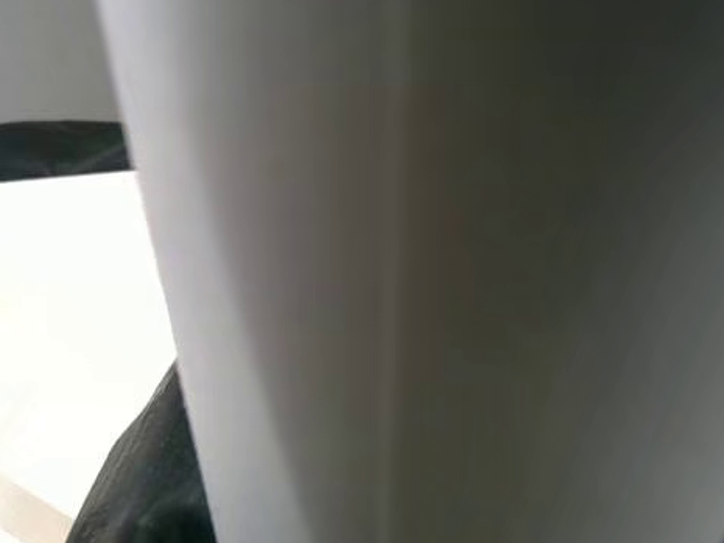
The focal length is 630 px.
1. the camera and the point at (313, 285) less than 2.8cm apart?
nope
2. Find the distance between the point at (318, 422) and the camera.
The camera is 5.4cm from the point at (318, 422).
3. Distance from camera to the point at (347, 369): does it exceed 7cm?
nope
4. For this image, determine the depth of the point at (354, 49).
About 3.9cm.
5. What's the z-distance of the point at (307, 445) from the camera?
Somewhere near 5.6cm.
